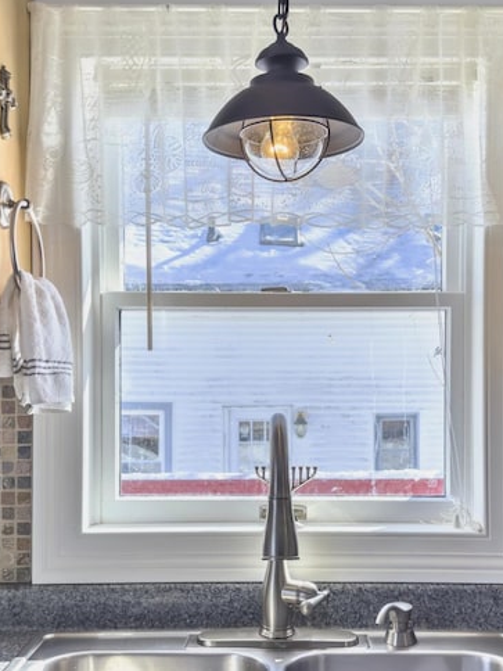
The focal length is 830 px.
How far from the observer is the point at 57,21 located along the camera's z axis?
170 centimetres

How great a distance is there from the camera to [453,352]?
68.9 inches

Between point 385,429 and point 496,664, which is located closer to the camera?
point 496,664

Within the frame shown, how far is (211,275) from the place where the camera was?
5.88ft

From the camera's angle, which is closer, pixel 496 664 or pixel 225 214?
pixel 496 664

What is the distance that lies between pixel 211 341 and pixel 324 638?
0.66 meters

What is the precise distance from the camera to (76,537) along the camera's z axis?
1.65m

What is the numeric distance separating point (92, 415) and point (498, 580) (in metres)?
0.89

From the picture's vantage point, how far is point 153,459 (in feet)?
5.85

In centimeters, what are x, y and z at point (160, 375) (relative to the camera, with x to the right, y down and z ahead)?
(-20, 9, 179)

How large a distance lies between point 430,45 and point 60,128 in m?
0.74

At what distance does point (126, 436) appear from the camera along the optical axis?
70.3 inches

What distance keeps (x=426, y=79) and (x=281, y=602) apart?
1.05m

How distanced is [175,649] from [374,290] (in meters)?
0.83

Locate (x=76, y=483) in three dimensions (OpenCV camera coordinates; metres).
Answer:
(-0.35, 0.30, 1.67)

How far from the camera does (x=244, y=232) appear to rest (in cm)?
180

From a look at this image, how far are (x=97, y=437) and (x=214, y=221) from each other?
0.51 meters

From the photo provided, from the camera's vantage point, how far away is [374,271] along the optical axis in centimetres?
178

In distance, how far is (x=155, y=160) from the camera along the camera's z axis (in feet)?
5.51

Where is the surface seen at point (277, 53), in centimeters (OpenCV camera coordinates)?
(4, -40, 124)

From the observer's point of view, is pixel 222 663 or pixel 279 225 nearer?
pixel 222 663
